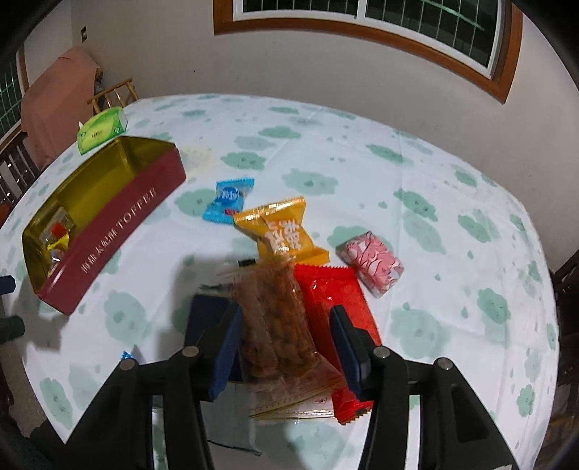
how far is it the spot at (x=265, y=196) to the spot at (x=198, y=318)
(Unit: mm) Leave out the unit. 149
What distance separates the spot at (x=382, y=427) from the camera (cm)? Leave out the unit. 4.0
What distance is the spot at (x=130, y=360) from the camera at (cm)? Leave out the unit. 6.2
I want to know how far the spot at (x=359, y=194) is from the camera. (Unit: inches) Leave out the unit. 9.9
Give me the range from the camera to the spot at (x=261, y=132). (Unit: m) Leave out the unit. 0.332
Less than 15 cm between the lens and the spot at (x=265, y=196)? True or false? False
